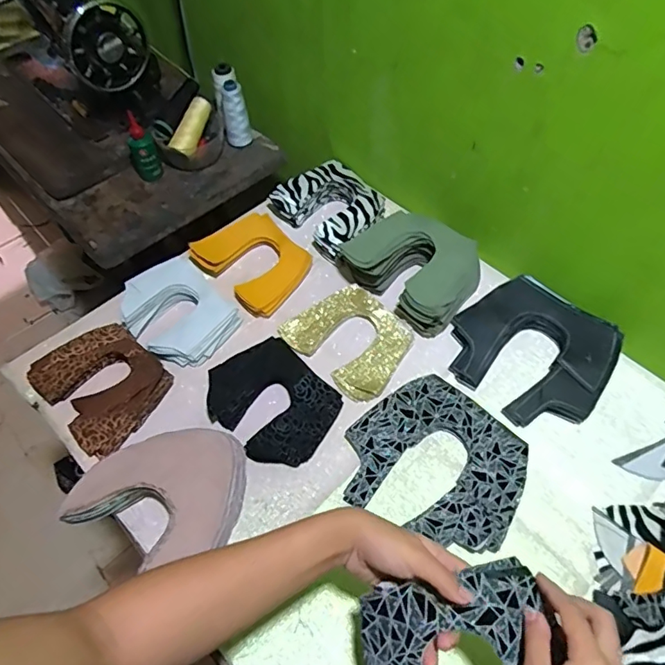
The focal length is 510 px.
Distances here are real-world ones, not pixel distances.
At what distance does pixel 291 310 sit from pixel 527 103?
400 millimetres

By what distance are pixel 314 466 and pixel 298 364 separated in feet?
0.45

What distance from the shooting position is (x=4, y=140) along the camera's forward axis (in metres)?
1.05

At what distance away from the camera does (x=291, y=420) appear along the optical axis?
60.4 cm

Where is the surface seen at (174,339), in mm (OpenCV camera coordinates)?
(-210, 10, 676)

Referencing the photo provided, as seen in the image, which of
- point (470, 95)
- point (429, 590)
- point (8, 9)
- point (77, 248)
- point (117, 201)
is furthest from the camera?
point (77, 248)

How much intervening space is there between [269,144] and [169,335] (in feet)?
1.56

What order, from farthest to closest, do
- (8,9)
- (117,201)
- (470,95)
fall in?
(8,9) > (117,201) > (470,95)

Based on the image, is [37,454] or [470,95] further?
[37,454]

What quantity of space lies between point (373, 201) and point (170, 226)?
0.35 metres

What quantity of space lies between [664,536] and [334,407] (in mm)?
379

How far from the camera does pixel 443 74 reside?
0.65m

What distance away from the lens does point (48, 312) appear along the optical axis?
1765mm

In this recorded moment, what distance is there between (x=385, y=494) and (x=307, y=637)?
168mm

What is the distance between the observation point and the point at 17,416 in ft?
4.96

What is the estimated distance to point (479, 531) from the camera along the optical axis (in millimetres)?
547

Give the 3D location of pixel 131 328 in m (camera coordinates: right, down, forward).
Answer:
(-0.283, -0.005, 0.712)

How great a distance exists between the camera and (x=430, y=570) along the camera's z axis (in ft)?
1.30

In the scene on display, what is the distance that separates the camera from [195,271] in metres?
0.75

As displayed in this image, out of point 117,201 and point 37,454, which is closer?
point 117,201

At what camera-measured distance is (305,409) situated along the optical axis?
2.011ft

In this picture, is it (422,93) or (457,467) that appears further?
(422,93)

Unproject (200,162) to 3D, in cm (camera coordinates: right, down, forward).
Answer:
(-23.9, -30.9, 92.0)
